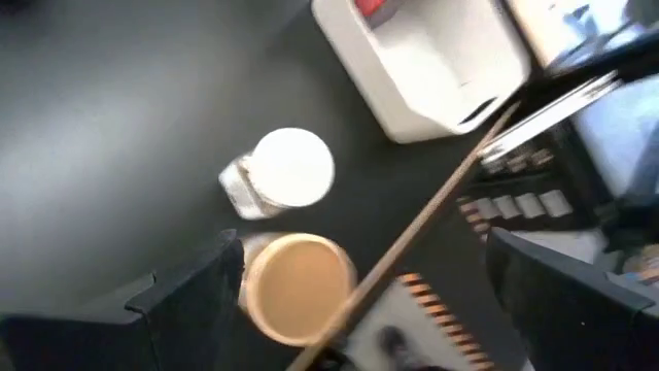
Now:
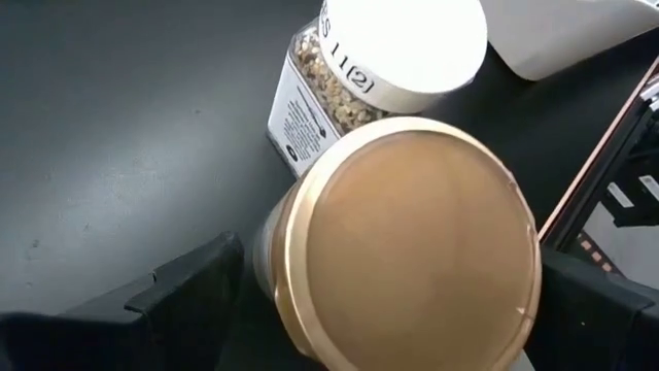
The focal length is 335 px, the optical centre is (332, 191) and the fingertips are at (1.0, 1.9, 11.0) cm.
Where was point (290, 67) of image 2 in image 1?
[235, 169]
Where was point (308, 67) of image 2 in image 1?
[244, 175]
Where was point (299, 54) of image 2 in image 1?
[241, 167]
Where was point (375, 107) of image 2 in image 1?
[274, 205]
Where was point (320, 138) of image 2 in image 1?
[250, 204]
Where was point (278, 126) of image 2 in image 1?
[226, 184]
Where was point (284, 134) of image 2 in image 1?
[230, 188]
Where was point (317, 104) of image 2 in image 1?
[248, 192]
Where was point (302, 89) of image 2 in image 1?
[241, 181]
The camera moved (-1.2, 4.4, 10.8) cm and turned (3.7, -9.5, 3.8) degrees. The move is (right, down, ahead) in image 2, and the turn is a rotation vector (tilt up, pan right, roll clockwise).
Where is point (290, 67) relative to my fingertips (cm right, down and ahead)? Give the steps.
In image 1: (235, 169)
Lens distortion: small
With the camera's turn undone = (235, 169) rotated by (-3.7, 9.5, -3.8) degrees = (293, 196)
Shift in y = 196 − 67 = 129 px
Pixels from centre = 196 − 191 = 5 px
Depth = (focal length × move down − pixels from centre × move ahead) ÷ shift = (335 × 4.4 − 5 × 10.8) ÷ 129 = (1474 − 54) ÷ 129 = 1420 ÷ 129 = 11.0 cm
Right of the camera = (x − centre x) × depth ÷ focal length = (290 − 332) × 11.0 ÷ 335 = -1.4 cm
Down from the camera = (y − centre y) × depth ÷ focal length = (67 − 191) × 11.0 ÷ 335 = -4.1 cm
Offset = (right, down, depth) − fingertips = (-1.4, -4.1, 11.0) − (1.0, 1.9, 11.0) = (-2.4, -6.0, 0.0) cm
Would closing now pinch that exact spot? no
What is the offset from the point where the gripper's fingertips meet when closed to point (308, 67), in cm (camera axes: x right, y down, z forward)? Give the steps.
In image 1: (244, 175)
Lens distortion: small
With the camera's turn undone = (244, 175) rotated by (-3.7, 9.5, -3.8) degrees = (301, 201)
Shift in y = 201 − 67 = 134 px
Pixels from centre = 201 − 191 = 10 px
Depth = (focal length × move down − pixels from centre × move ahead) ÷ shift = (335 × 4.4 − 10 × 10.8) ÷ 134 = (1474 − 108) ÷ 134 = 1366 ÷ 134 = 10.2 cm
Right of the camera = (x − centre x) × depth ÷ focal length = (308 − 332) × 10.2 ÷ 335 = -0.7 cm
Down from the camera = (y − centre y) × depth ÷ focal length = (67 − 191) × 10.2 ÷ 335 = -3.8 cm
Offset = (right, down, depth) − fingertips = (-0.7, -3.8, 10.2) − (1.0, 1.9, 11.0) = (-1.7, -5.7, -0.8) cm
Would closing now pinch that exact spot? no
